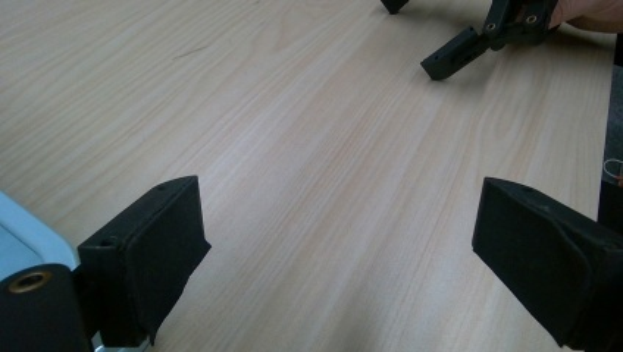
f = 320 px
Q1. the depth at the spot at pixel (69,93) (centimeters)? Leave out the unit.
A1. 22.4

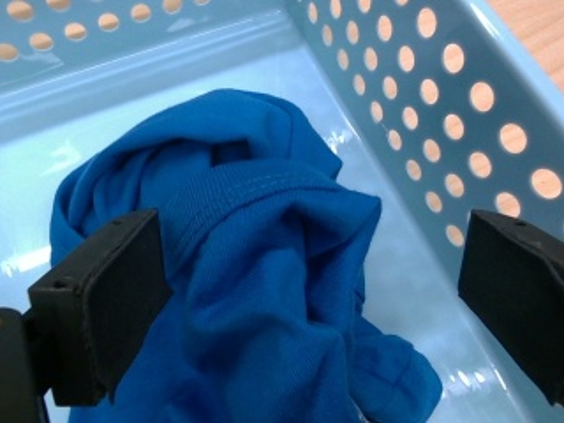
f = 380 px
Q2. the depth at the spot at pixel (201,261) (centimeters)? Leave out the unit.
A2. 8.3

